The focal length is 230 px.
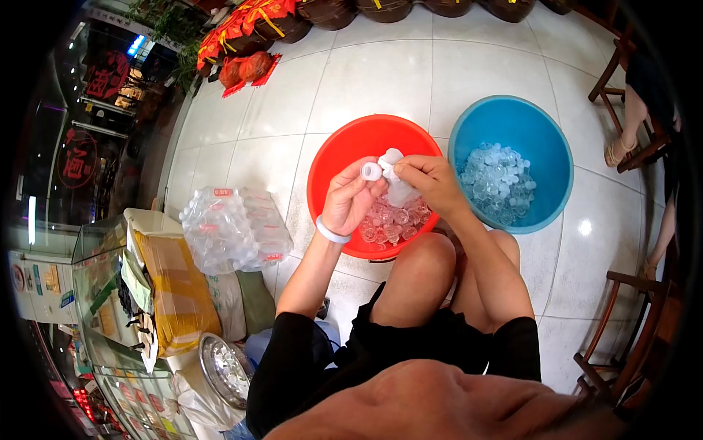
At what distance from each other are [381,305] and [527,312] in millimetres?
277

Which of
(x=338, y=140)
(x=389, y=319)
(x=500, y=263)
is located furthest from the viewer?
(x=338, y=140)

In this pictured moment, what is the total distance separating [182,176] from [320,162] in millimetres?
1678

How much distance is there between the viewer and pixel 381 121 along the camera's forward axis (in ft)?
1.721

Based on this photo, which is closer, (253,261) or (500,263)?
(500,263)

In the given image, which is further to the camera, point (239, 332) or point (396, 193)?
point (239, 332)

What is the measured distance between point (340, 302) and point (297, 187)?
544 millimetres

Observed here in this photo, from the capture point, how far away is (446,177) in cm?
25.0

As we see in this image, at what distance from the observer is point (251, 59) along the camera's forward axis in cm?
111.5

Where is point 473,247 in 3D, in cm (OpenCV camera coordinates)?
(16.6, 3.6, 26.8)

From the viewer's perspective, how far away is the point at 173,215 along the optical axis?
61.40 inches

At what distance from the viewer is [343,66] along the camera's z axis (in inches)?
37.78

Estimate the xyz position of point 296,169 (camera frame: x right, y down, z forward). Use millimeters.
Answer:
(-252, -240, 1029)

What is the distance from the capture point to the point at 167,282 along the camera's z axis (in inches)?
21.86

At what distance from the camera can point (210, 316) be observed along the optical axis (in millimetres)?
664

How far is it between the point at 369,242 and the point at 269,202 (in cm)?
59.6

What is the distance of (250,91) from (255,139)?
0.432m

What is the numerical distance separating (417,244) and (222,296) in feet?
2.679

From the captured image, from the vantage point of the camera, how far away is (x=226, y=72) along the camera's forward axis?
1201mm

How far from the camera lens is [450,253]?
1.178ft

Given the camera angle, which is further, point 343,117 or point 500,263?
point 343,117

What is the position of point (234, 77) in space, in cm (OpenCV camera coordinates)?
(-85.6, -105.7, 126.0)

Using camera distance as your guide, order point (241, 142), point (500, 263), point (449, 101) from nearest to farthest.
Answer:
point (500, 263) < point (449, 101) < point (241, 142)
